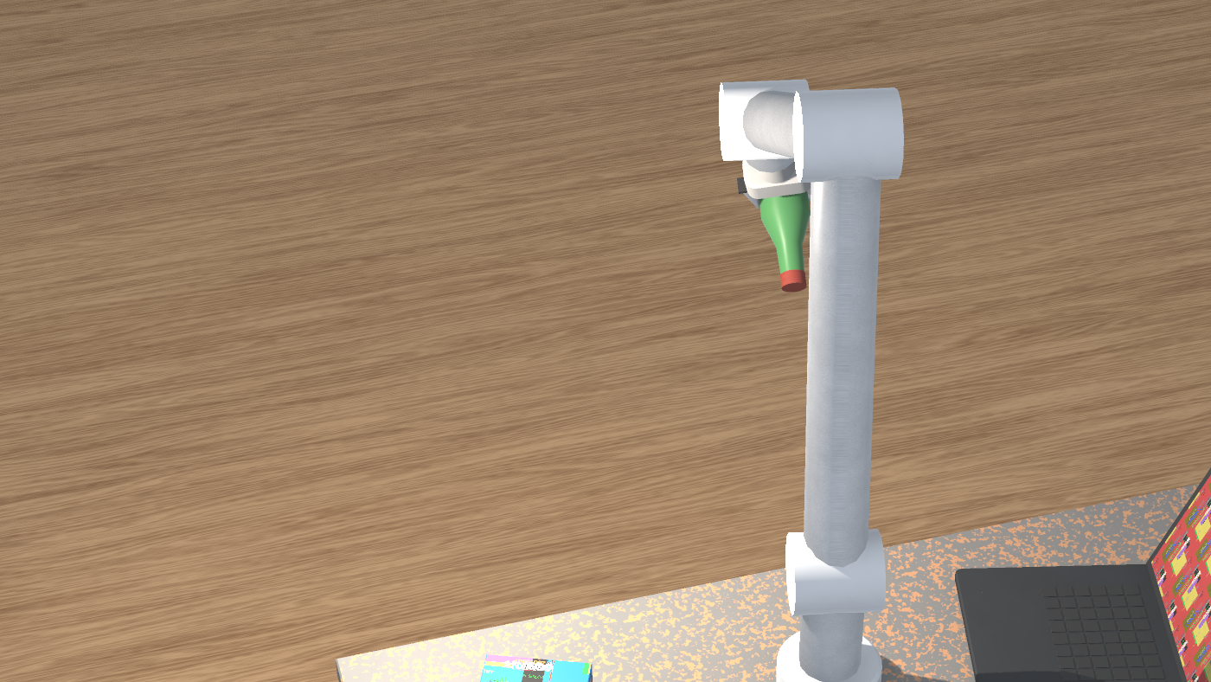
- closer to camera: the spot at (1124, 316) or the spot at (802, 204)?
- the spot at (802, 204)
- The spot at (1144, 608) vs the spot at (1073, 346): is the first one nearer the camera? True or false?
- true
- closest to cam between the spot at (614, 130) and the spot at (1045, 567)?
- the spot at (1045, 567)
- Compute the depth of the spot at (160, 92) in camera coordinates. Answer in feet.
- about 16.8 feet
